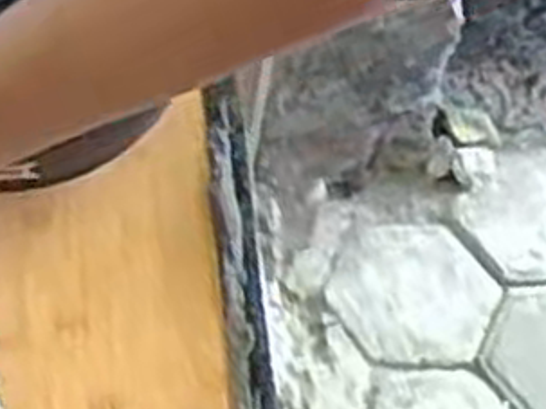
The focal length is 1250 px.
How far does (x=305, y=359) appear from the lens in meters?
1.522

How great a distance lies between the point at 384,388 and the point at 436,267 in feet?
0.654

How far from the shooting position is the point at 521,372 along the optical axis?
59.12 inches

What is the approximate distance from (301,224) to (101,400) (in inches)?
37.17

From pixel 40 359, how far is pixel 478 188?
1042mm

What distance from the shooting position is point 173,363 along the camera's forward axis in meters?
0.705

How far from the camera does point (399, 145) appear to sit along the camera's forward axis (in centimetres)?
165.7

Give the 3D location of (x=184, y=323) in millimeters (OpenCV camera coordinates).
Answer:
(-51, 69, 722)

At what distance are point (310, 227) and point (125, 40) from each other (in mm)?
1148

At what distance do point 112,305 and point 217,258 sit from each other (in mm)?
71

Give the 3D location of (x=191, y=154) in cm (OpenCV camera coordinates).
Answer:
(-5.0, -3.1, 77.7)

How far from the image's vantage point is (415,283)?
5.234 feet

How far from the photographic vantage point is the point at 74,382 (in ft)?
2.281

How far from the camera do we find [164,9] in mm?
478

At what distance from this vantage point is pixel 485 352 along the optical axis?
1.530 m

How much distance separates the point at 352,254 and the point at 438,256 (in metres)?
0.108

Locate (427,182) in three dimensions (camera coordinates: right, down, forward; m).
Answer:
(0.198, -0.027, 1.658)

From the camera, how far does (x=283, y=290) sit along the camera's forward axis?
1578 mm
